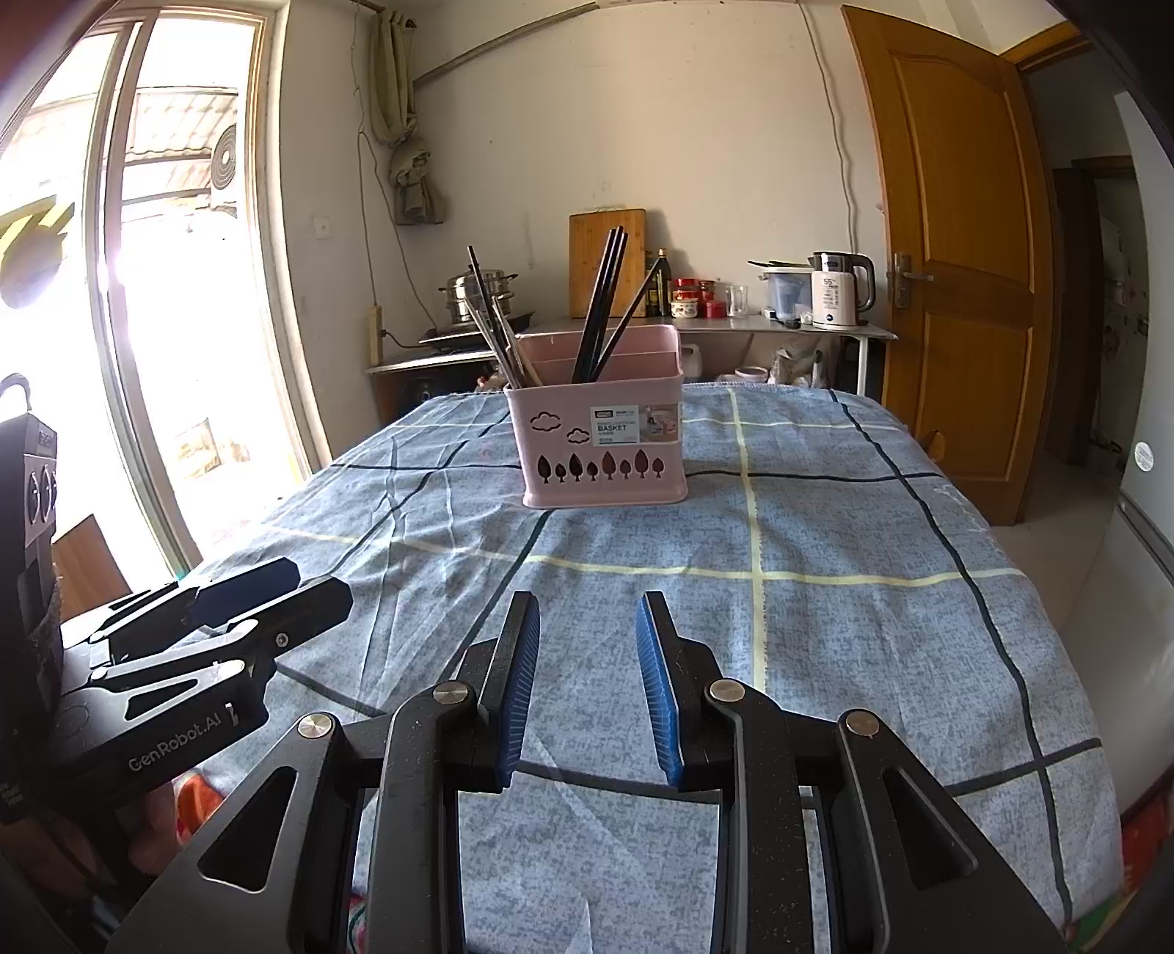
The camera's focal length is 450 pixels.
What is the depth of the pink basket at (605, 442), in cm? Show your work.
Physical size: about 13.9 cm
Edge pixels: (512, 421), (680, 413)
Apparent size = sqrt((680 - 512)^2 + (421 - 413)^2) = 168 px
Distance from the camera = focal length * physical size / apparent size = 450 * 13.9 / 168 = 37.2 cm
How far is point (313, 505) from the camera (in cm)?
45.8
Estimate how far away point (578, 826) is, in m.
0.151
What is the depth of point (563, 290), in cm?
172.7
